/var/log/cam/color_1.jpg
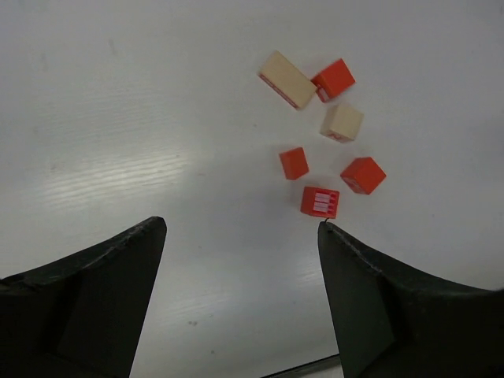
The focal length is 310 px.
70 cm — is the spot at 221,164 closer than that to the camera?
yes
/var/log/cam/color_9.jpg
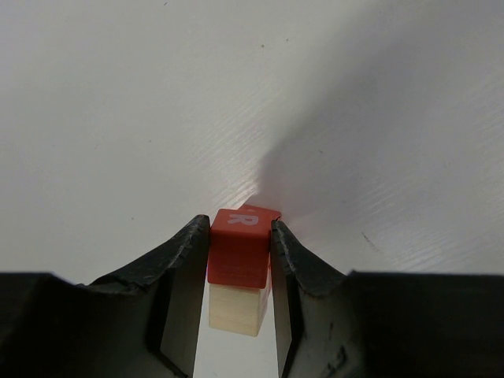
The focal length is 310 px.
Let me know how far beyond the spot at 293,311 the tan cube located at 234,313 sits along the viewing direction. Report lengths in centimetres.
The tan cube located at 234,313 sits 9.9 cm further back.
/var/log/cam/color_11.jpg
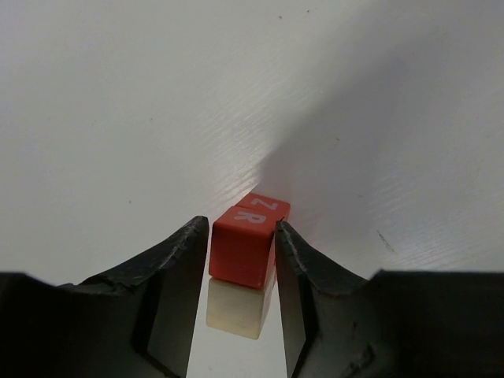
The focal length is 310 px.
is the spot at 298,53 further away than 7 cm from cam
yes
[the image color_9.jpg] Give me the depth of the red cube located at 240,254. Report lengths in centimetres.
14.4 cm or so.
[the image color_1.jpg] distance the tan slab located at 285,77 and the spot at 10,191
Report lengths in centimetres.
Roughly 29.1 cm in a straight line.
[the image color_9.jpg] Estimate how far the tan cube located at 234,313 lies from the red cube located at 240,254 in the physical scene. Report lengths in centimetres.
Roughly 4.3 cm.
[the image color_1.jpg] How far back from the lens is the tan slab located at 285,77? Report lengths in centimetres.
The camera is 31.7 cm from the tan slab located at 285,77.
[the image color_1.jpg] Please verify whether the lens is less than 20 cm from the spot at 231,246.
no
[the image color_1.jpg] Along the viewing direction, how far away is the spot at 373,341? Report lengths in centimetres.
I'd estimate 7.9 cm.
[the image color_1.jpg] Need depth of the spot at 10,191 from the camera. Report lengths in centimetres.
Its depth is about 29.1 cm.
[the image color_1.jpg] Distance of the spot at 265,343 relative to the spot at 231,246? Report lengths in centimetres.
Straight line: 11.8 cm.
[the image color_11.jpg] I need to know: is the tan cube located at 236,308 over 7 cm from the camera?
yes
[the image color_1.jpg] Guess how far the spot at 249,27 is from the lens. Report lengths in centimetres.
Estimated at 32.2 cm.
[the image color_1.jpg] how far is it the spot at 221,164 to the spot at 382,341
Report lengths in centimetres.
Approximately 26.7 cm.
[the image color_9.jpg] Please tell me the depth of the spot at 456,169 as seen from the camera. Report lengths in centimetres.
Approximately 18.4 cm.
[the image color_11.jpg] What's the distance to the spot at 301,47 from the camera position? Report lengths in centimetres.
About 17.4 cm from the camera.
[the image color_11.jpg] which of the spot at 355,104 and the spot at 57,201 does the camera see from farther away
I think the spot at 57,201.
